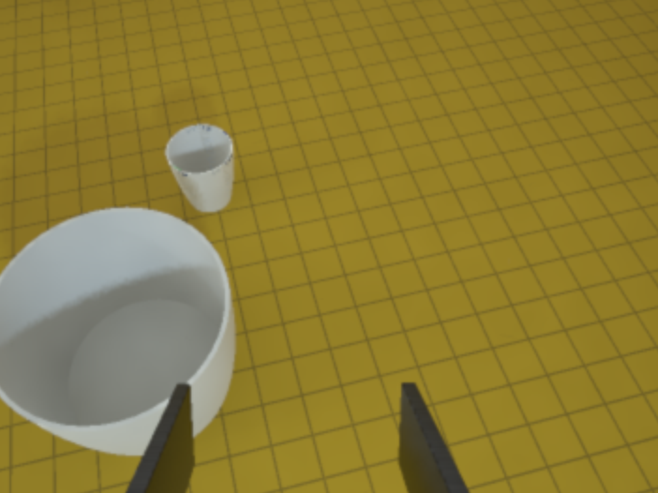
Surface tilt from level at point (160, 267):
83 degrees
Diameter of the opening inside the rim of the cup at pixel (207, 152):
4.9 cm
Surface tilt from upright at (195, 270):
5 degrees
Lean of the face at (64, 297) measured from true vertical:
6 degrees
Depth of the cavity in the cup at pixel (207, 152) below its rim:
5.5 cm
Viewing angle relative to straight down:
33 degrees
